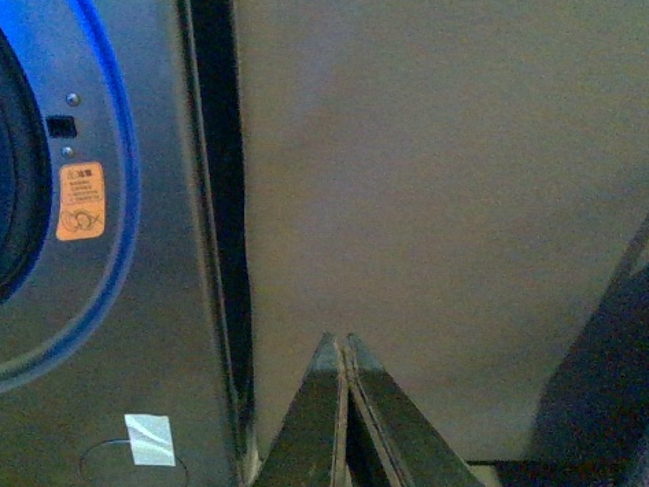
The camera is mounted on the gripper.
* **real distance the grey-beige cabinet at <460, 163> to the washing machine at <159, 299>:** 258 mm
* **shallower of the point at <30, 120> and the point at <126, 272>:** the point at <30, 120>
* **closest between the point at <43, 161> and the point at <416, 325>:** the point at <43, 161>
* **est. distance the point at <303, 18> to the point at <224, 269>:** 212 mm
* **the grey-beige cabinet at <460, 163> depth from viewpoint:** 406 mm
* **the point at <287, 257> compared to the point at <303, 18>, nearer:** the point at <303, 18>
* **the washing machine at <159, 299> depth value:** 440 mm
